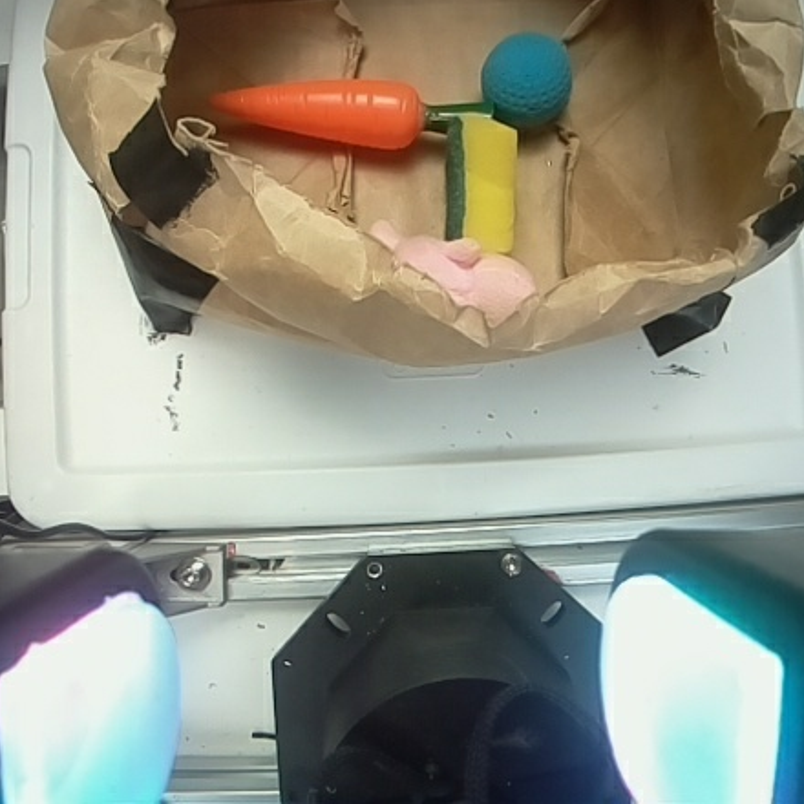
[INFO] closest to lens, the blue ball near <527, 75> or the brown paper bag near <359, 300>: brown paper bag
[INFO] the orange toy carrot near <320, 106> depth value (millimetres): 265
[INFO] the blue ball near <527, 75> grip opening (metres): 0.039
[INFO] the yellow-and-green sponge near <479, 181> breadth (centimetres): 3.0
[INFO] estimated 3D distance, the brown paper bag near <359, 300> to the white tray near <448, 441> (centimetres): 13.3
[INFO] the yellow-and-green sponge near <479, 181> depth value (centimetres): 25.6
